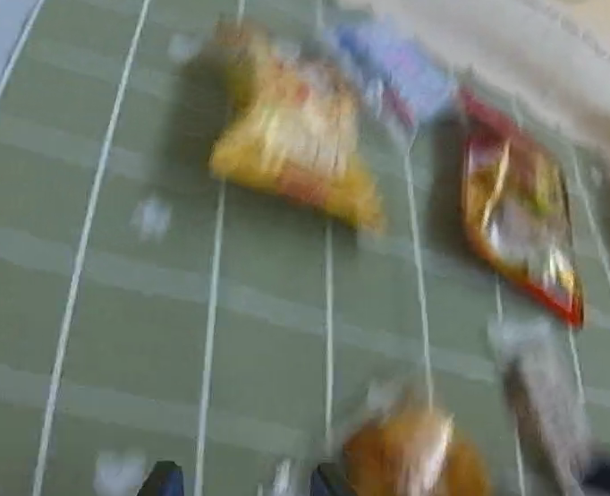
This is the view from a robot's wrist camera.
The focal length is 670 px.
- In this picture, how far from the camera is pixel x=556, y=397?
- 30.0 cm.
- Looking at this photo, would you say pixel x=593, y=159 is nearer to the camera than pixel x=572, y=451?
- no
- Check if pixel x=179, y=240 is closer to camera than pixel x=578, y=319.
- yes
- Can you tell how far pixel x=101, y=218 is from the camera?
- The depth is 23.5 cm.
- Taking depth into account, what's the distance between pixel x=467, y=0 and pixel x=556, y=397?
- Best guess: 26.4 cm.
